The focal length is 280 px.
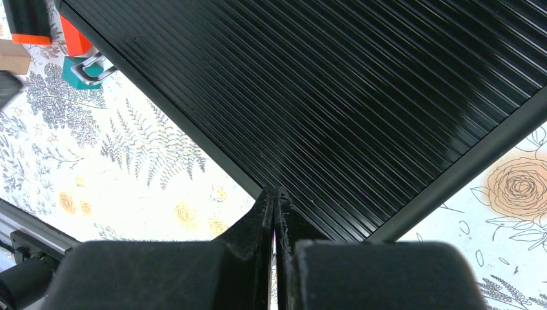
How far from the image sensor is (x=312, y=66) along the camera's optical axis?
0.144 metres

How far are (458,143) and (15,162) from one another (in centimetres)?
56.8

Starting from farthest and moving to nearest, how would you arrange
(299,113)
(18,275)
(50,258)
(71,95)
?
(50,258), (18,275), (71,95), (299,113)

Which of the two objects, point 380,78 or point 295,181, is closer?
point 380,78

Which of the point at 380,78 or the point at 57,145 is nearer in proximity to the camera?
the point at 380,78

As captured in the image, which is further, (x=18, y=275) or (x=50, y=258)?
(x=50, y=258)

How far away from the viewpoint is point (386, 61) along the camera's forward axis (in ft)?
0.423

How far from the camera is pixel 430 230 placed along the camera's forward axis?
20.5 centimetres

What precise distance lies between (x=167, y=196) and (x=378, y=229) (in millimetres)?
235

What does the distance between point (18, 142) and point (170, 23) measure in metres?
0.392

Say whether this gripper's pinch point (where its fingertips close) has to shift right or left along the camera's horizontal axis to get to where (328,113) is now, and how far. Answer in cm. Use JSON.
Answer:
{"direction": "right", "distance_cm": 2.8}

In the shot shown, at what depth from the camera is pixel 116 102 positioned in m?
0.304

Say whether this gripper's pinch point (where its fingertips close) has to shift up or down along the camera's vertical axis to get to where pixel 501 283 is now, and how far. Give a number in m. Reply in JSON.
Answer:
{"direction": "down", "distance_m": 0.070}

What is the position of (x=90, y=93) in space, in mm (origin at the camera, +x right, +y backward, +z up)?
(-213, -318, 74)

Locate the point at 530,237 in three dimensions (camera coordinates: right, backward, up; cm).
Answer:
(16.7, -18.1, -5.2)

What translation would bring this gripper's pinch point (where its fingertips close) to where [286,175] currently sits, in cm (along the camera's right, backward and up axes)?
(0.7, -1.7, 0.8)

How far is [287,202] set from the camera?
4.58 inches

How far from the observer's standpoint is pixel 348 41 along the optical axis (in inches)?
5.26

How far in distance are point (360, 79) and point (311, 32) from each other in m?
0.034

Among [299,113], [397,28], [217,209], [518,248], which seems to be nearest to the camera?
[397,28]

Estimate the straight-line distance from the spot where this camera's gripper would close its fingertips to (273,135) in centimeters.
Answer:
3.4

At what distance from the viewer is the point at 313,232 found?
84mm

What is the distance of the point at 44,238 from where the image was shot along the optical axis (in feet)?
1.443

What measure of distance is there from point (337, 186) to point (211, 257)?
12.8 cm

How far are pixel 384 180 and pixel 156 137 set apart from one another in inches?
9.35

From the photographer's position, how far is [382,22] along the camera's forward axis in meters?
0.126

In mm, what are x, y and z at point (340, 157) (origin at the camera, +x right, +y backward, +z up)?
(34, -150, 0)
